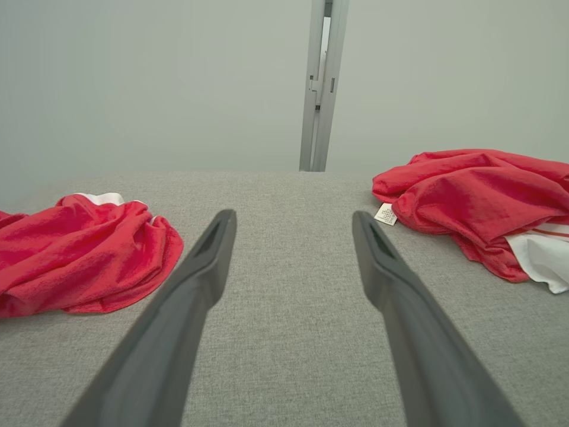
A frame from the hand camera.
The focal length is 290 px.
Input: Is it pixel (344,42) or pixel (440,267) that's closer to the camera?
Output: That's pixel (440,267).
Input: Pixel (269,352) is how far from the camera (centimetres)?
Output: 22.2 centimetres or so.
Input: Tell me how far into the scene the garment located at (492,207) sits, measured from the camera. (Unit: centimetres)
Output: About 29.0 centimetres.
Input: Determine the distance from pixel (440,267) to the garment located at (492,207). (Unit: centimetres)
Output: That's roughly 8.0 centimetres.
